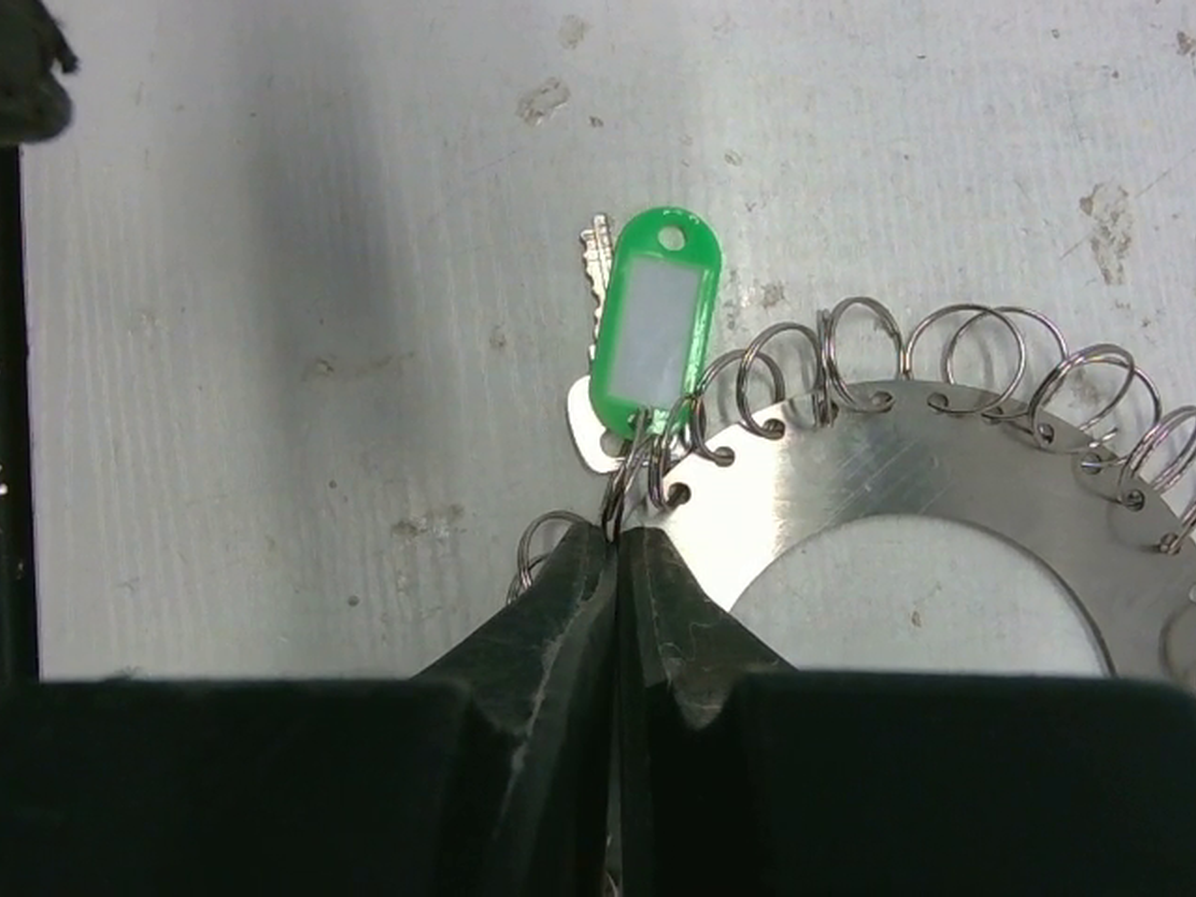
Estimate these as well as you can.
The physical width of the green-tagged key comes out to 2.2 cm.
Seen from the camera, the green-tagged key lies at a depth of 16.4 cm.
